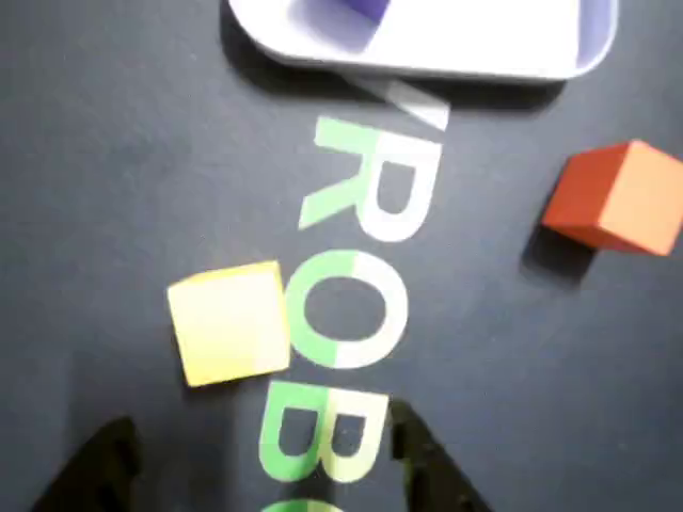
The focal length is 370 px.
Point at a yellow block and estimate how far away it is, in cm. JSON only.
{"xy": [229, 320], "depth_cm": 9.0}
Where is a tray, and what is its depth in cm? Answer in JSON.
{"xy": [480, 33], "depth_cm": 11.0}
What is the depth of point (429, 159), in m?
0.115
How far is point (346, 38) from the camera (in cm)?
10.5
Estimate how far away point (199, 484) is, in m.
0.121
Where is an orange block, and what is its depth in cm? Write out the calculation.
Position in the image: (619, 200)
Opposite edges: (608, 249), (620, 144)
Span in the image = sqrt((620 - 608)^2 + (249 - 144)^2) = 106 px
Actual span ≈ 3.1 cm
Depth = focal length * actual span / span in the image = 370 * 3.1 / 106 = 10.8 cm
